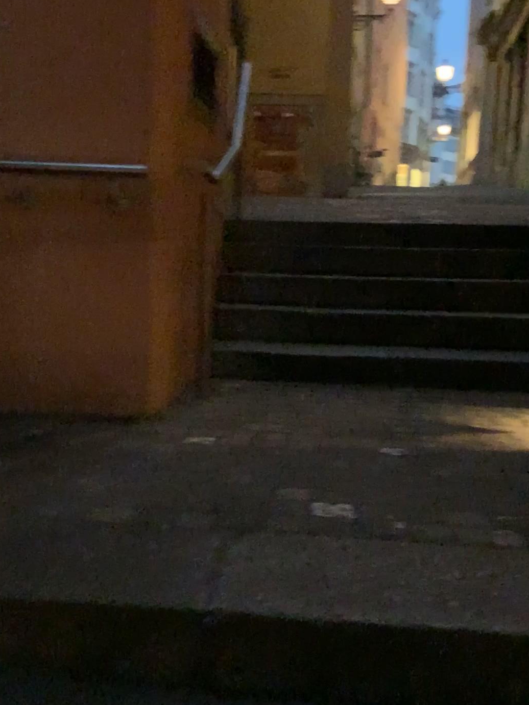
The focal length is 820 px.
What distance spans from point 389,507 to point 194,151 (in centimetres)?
198

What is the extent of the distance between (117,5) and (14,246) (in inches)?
33.3

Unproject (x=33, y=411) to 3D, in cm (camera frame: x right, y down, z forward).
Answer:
(-79, 20, 279)

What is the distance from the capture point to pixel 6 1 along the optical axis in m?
2.64

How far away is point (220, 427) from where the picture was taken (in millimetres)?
2721

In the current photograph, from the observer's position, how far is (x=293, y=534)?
5.86ft

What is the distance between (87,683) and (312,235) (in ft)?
12.5

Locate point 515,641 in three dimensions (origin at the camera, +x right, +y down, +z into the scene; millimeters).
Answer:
(428, 491, 1377)

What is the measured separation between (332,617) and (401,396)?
199cm

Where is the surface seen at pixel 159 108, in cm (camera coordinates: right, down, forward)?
(-36, -83, 281)

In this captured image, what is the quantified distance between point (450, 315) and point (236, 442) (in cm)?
179

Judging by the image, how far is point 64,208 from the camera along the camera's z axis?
2.72m

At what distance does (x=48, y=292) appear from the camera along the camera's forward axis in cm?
274

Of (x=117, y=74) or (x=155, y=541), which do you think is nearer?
(x=155, y=541)

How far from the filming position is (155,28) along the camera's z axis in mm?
2792

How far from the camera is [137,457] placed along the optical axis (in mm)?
2330

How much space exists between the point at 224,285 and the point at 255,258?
18.3 inches

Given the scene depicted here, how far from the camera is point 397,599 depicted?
1.49 meters

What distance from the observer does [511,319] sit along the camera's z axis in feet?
13.2
